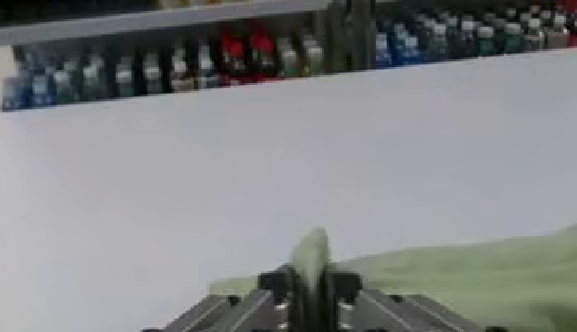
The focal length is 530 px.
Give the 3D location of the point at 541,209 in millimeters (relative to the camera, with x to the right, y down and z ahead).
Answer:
(165, 28, 347)

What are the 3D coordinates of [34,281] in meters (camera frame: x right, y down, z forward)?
(-0.152, 0.069, 0.310)

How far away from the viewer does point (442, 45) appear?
142.3 cm

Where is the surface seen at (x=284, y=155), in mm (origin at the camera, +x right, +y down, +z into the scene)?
(-3, -9, 429)

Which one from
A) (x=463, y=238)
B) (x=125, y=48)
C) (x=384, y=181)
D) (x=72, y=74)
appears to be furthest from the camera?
(x=125, y=48)

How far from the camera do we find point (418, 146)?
433 millimetres

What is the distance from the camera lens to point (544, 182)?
1.228ft

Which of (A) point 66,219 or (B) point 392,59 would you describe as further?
(B) point 392,59

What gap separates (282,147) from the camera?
443 millimetres

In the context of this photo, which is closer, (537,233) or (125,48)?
(537,233)

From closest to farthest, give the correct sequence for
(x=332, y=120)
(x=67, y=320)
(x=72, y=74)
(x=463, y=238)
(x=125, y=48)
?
1. (x=67, y=320)
2. (x=463, y=238)
3. (x=332, y=120)
4. (x=72, y=74)
5. (x=125, y=48)

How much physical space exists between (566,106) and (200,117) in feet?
1.10

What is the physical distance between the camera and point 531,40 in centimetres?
145.4

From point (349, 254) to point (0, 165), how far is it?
1.025 ft

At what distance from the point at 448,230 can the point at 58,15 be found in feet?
3.90

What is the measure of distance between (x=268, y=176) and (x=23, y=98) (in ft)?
3.76

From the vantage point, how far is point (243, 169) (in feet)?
1.36

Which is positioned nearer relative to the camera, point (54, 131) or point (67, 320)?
point (67, 320)

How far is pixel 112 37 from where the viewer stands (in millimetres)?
1501

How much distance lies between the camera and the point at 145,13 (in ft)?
4.09

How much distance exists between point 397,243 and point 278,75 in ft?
3.67

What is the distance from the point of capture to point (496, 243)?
0.31 metres

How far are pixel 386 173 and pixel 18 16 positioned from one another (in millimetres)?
1163
